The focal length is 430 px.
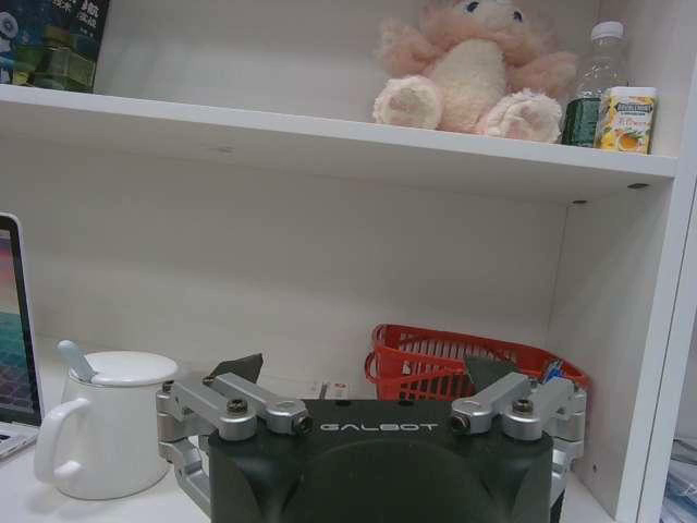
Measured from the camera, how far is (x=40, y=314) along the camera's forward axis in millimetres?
718

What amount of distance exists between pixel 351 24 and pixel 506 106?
339 millimetres

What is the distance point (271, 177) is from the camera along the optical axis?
0.666m

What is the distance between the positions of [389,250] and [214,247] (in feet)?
0.912

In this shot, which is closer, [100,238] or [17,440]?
[17,440]

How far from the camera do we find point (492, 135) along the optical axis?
0.429 m

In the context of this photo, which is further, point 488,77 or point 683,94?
point 488,77

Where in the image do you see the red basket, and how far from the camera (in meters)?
[436,360], 0.465 meters

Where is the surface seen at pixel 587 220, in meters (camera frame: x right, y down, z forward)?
(0.319, -0.059, 0.549)

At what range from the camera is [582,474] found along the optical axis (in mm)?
467

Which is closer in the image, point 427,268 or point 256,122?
point 256,122

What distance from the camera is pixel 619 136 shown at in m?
0.430

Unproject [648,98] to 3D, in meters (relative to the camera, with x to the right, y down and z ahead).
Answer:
(0.308, -0.168, 0.423)

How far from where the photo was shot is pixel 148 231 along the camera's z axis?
2.270 feet

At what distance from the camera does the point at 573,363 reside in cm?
53.1

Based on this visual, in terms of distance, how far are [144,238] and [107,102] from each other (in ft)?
0.956

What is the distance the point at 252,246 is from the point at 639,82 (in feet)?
1.783

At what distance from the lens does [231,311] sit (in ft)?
2.231
